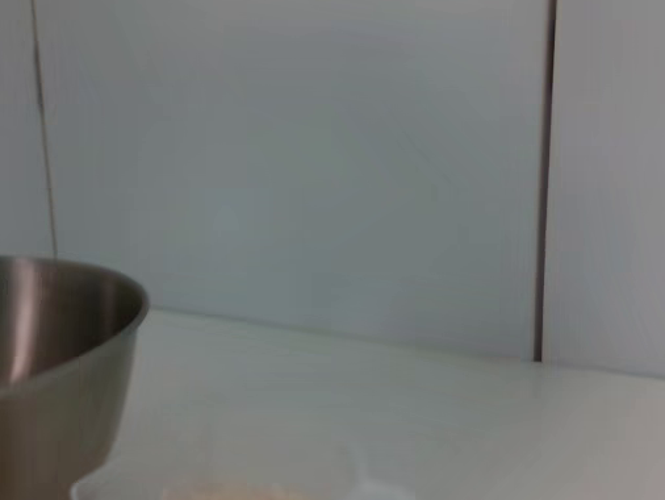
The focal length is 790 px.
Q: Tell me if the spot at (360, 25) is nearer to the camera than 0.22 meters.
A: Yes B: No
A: B
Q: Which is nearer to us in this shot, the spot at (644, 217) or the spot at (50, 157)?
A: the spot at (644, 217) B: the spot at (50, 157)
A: A
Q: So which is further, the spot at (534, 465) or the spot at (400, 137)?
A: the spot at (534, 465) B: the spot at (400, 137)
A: B
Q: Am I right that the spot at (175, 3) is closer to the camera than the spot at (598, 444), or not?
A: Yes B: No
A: B
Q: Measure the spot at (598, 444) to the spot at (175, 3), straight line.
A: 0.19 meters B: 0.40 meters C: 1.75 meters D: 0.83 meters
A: B
